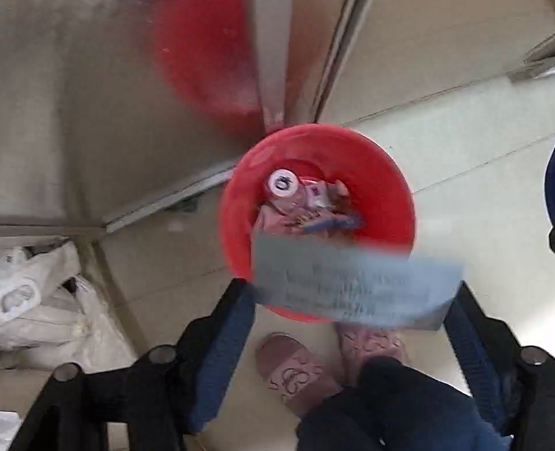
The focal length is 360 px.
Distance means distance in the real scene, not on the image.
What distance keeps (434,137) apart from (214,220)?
379 mm

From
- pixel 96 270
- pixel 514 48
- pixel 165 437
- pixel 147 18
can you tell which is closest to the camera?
pixel 165 437

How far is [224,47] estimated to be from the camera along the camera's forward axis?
0.531ft

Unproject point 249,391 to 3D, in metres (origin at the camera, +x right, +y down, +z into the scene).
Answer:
(-0.055, 0.268, 0.526)

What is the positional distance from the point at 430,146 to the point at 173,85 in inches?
18.32

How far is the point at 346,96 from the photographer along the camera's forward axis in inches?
14.26

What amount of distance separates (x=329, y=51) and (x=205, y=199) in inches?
13.44

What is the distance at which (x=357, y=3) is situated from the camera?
161 millimetres

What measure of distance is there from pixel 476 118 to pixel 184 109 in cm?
52.4

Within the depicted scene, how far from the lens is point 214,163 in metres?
0.403

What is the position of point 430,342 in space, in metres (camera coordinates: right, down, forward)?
(0.247, 0.202, 0.528)

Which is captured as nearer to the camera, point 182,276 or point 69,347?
point 69,347

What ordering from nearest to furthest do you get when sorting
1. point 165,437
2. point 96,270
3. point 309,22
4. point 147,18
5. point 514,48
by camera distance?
point 165,437 < point 147,18 < point 309,22 < point 514,48 < point 96,270

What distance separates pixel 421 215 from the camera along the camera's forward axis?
0.530 meters

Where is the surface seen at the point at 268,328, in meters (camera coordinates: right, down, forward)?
(-0.017, 0.158, 0.528)

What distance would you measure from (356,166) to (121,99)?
0.839 feet

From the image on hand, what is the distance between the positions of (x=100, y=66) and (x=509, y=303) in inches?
26.56

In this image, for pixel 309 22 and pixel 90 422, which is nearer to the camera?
pixel 90 422

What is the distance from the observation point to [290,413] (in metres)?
0.529

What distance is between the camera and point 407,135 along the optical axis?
528 millimetres

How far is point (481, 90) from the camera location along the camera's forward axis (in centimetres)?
52.8

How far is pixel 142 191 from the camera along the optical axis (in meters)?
0.388
